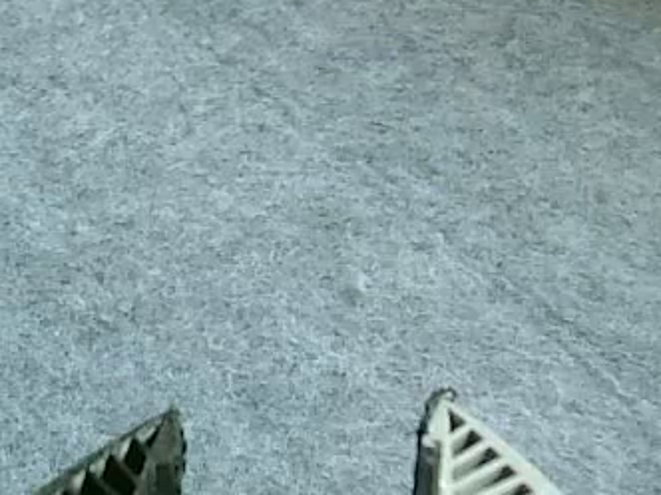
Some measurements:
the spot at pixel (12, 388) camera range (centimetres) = 20
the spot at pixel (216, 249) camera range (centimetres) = 24
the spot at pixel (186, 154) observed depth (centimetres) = 26
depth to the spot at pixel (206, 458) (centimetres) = 20
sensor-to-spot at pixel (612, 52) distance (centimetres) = 32
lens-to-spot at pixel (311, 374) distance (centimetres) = 22
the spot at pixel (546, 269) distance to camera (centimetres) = 25
